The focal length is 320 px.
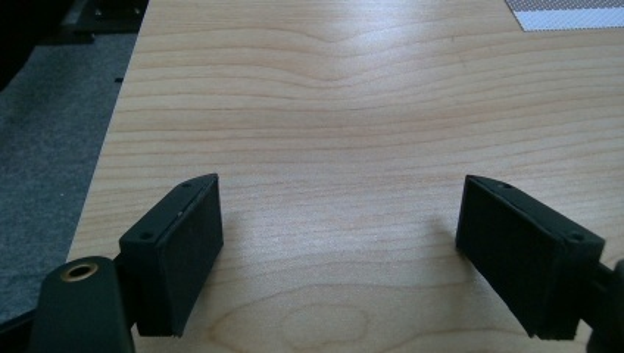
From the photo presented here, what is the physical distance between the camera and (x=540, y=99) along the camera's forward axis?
13.1cm

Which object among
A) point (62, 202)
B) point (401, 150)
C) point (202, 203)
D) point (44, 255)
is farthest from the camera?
point (62, 202)

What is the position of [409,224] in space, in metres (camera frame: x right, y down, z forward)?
(0.032, 0.016, 0.104)

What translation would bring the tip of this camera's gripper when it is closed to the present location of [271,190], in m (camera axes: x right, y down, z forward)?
(-0.024, -0.003, -0.003)

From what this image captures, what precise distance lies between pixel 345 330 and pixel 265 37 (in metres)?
0.127

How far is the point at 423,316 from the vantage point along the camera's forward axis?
0.091 meters

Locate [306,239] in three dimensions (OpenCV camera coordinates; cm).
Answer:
(-0.2, 2.0, 10.2)

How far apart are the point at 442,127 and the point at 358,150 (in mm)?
35

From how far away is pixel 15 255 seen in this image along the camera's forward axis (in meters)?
0.791

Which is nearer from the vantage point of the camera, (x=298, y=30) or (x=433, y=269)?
(x=433, y=269)

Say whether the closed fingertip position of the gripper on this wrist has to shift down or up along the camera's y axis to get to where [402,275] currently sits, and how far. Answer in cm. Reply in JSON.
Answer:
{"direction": "down", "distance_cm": 2.3}

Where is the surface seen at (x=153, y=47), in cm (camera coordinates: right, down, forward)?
(-7.2, -5.9, 14.5)

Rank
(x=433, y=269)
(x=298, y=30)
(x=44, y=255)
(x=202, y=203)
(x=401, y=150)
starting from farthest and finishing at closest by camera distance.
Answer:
(x=44, y=255), (x=298, y=30), (x=401, y=150), (x=433, y=269), (x=202, y=203)

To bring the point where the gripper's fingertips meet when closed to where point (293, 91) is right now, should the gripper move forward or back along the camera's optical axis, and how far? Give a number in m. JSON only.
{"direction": "forward", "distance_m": 0.019}

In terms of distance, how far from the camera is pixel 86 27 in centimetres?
117.4

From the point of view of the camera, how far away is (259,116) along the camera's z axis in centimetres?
12.6

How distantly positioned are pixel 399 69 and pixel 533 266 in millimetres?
99

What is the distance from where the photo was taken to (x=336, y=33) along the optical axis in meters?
0.150

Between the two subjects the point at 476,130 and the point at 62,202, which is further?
the point at 62,202

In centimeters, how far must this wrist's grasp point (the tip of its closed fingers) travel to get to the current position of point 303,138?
2.6

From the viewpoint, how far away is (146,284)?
0.203ft

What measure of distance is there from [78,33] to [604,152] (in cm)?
154.7

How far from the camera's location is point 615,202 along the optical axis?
109 mm

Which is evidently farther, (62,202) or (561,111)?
(62,202)

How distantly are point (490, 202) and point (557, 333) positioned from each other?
29 mm

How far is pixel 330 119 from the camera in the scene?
0.125 metres

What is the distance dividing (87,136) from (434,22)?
1.107 meters
